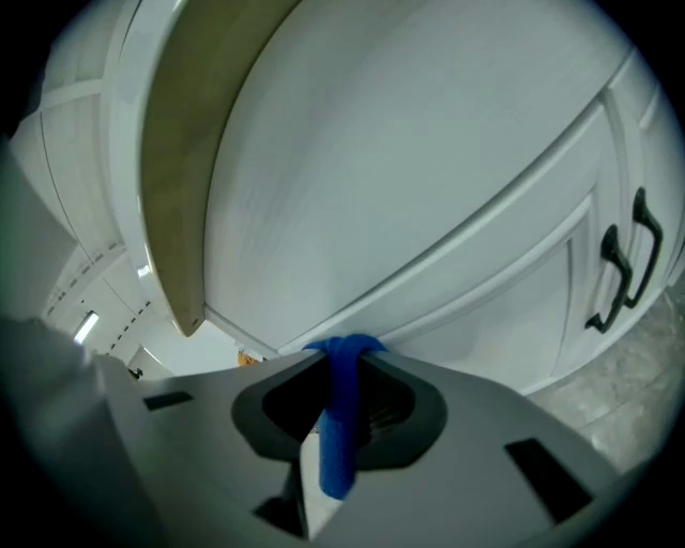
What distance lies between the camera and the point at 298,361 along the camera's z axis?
0.087m

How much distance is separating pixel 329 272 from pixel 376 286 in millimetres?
26

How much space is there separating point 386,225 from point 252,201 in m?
0.062

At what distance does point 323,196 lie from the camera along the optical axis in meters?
0.060

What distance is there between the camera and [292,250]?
0.079m

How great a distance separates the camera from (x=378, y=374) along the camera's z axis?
7.8 cm

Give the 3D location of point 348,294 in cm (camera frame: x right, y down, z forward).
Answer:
(0.3, 1.3, 9.1)

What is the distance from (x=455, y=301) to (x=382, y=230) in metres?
0.059

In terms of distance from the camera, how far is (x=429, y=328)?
0.318ft

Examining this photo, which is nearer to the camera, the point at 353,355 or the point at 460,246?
the point at 460,246

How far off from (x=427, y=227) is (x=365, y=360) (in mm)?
80

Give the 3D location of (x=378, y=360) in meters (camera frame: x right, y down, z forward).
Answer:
(0.021, 0.052, 0.087)

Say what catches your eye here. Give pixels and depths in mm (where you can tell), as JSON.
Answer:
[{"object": "blue cloth", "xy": [340, 423]}, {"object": "white cabinet door", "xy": [427, 214], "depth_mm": 56}]

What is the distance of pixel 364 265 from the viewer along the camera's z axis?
7.7cm

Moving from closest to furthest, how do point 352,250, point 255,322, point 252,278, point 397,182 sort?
1. point 397,182
2. point 352,250
3. point 252,278
4. point 255,322

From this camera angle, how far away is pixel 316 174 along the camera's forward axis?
0.055 m

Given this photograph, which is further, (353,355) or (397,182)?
(353,355)

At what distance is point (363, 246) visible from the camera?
0.070m
